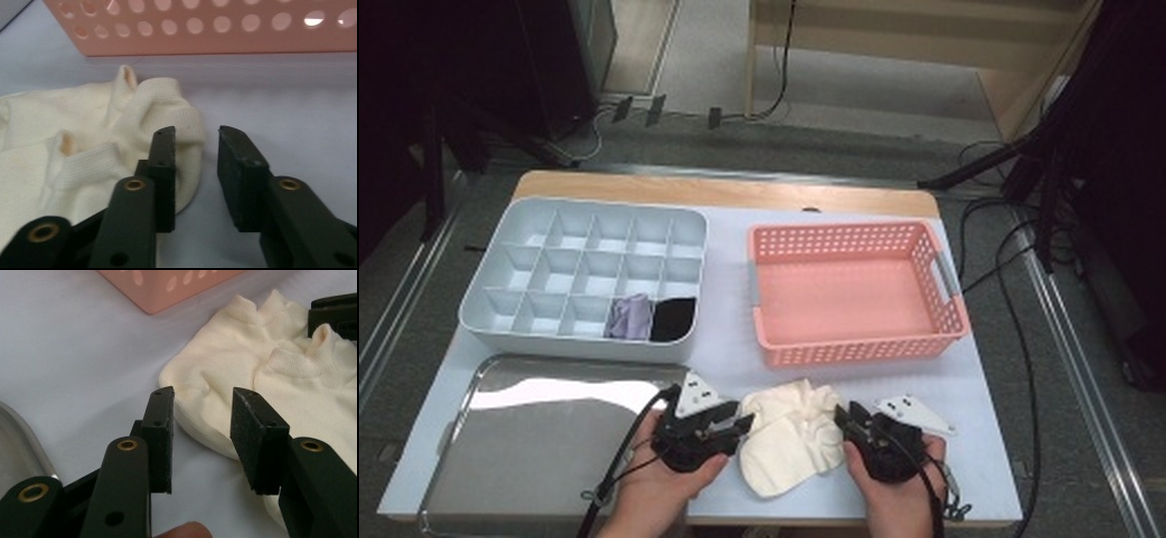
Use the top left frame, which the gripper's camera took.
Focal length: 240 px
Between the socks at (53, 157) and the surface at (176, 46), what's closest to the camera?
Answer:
the socks at (53, 157)
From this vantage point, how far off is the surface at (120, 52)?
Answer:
16.4 cm
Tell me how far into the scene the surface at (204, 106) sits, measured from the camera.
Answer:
13.2 cm
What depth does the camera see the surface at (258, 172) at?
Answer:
7.0 cm
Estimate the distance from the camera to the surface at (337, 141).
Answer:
10.7 cm
